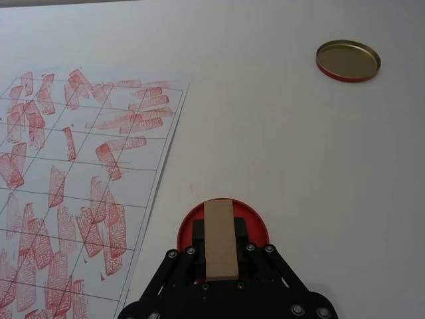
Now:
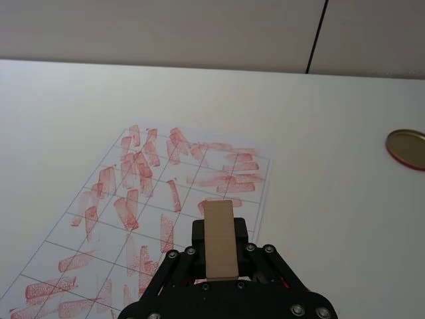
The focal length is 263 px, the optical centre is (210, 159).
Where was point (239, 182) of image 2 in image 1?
[145, 119]
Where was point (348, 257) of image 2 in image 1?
[264, 184]
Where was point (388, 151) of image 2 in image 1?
[319, 66]
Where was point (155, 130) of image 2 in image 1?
[52, 75]
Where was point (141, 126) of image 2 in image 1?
[36, 72]
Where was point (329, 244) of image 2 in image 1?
[244, 174]
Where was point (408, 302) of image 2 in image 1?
[325, 222]
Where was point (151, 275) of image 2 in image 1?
[34, 234]
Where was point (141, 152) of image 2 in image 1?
[33, 101]
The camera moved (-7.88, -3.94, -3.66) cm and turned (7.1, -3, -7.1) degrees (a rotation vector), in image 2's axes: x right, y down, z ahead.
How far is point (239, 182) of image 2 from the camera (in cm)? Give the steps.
Same point in image 1: (145, 119)
Lens distortion: small
Corrected for the turn = (145, 119) rotated by (-7.1, 3, 7.1) degrees = (163, 145)
Shift in x = 163 - 239 = -76 px
Pixels from centre = 163 - 210 = -47 px
Depth = (focal length × move right - pixels from centre × move ahead) / shift = (263 × (-7.88) - (-47) × (-3.66)) / (-76) = (-2072.44 - 172.02) / (-76) = -2244.46 / (-76) = 29.5 cm
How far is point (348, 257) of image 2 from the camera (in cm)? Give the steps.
Same point in image 1: (264, 184)
Lens distortion: small
Corrected for the turn = (264, 184) rotated by (-7.1, 3, 7.1) degrees = (274, 226)
Shift in x = 274 - 348 = -74 px
Pixels from centre = 274 - 210 = 64 px
Depth = (focal length × move right - pixels from centre × move ahead) / shift = (263 × (-7.88) - 64 × (-3.66)) / (-74) = (-2072.44 - (-234.24)) / (-74) = -1838.2 / (-74) = 24.8 cm
